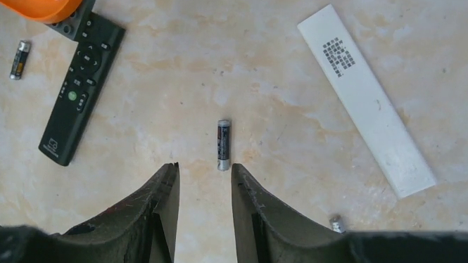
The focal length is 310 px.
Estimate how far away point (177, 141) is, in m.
0.278
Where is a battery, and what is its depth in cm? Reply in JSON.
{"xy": [23, 50], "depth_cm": 31.5}
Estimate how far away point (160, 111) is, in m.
0.280
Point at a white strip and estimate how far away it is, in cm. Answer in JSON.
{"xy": [352, 80], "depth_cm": 22.7}
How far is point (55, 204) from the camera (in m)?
0.331
